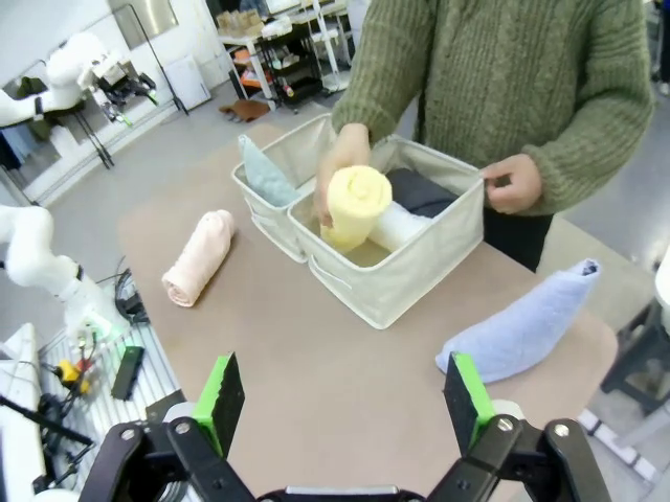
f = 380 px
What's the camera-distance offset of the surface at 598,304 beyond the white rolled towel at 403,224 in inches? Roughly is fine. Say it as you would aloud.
Thirty-two inches.
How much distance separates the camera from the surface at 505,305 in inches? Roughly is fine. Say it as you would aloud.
Twenty-three inches.
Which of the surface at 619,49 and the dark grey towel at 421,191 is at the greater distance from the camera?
The dark grey towel at 421,191.
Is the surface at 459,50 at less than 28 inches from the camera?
Yes.
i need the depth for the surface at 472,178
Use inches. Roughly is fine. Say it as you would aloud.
Twenty-four inches.
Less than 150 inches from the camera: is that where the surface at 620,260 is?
Yes.
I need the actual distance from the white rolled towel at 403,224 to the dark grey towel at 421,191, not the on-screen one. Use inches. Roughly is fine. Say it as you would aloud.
Four inches.
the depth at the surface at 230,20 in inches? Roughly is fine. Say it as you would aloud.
One hundred fourteen inches.
